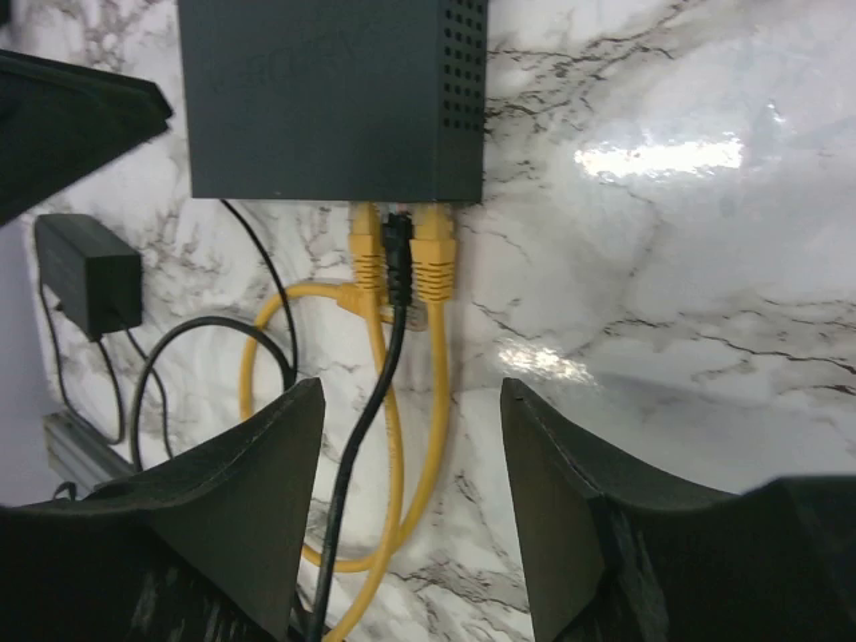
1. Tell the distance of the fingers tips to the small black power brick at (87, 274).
Around 307 mm to the small black power brick at (87, 274).
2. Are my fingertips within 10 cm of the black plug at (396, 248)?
yes
